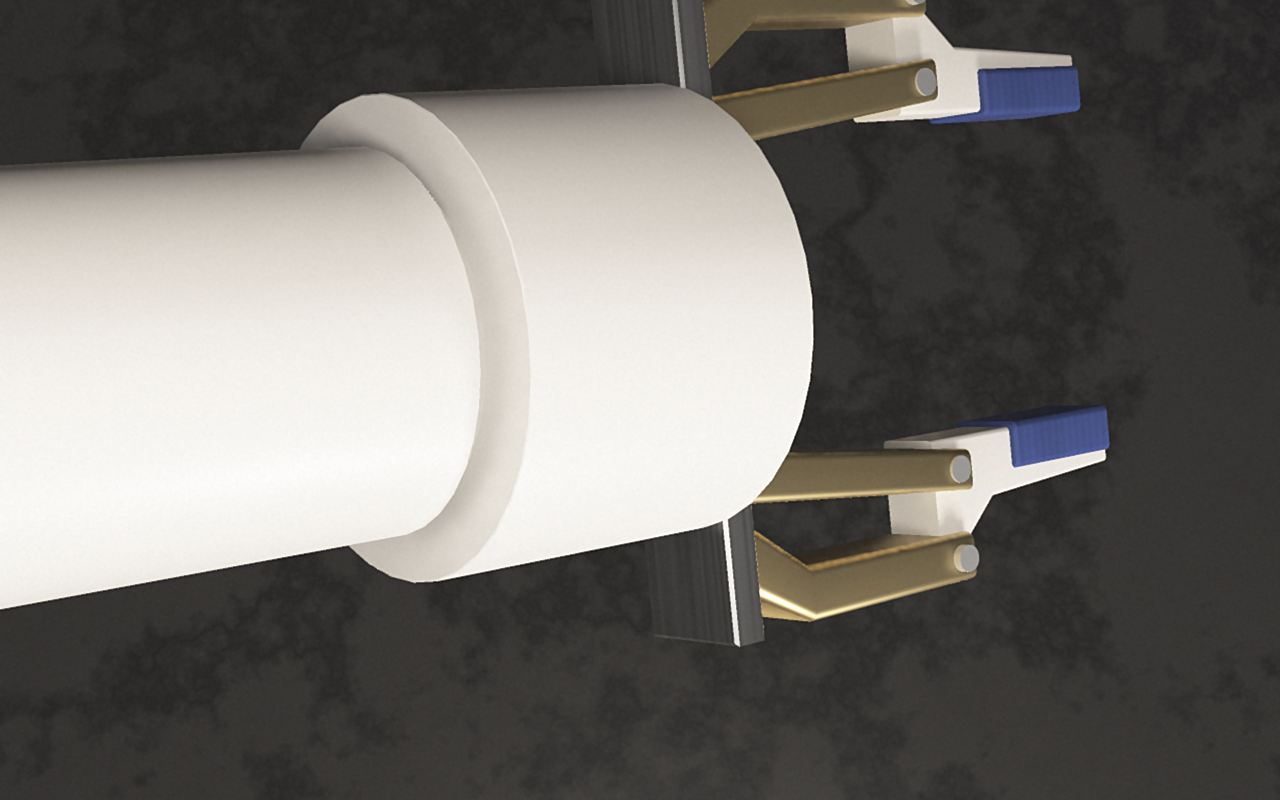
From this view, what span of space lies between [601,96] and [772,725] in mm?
1096

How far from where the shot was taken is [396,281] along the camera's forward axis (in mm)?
274

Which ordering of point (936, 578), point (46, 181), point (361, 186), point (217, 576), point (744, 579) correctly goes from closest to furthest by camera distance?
1. point (46, 181)
2. point (361, 186)
3. point (744, 579)
4. point (936, 578)
5. point (217, 576)

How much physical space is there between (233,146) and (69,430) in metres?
1.257

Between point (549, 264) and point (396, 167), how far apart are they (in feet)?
0.084

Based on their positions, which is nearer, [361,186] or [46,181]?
[46,181]

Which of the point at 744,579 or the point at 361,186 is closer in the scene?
the point at 361,186

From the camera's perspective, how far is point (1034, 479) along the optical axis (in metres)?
0.378

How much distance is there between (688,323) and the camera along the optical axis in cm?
29.3

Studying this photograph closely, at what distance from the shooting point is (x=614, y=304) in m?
0.286

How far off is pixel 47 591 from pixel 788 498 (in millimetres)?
122

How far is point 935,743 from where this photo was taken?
1371 mm

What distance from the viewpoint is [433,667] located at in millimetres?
1385

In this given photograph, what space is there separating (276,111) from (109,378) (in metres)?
1.259

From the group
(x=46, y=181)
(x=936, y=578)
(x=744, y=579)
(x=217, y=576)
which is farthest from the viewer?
(x=217, y=576)

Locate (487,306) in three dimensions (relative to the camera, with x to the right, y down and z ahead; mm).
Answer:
(-20, -12, 283)

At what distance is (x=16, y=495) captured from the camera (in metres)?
0.245

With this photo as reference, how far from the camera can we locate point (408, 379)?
274 millimetres

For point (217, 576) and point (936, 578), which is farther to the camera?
point (217, 576)

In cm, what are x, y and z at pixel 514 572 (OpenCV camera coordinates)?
(-8.1, 11.1, 139.9)

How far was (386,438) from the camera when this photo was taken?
0.902 feet

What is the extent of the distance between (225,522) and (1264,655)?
1.211 meters

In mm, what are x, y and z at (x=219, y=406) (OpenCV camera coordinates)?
(-50, 1, 258)
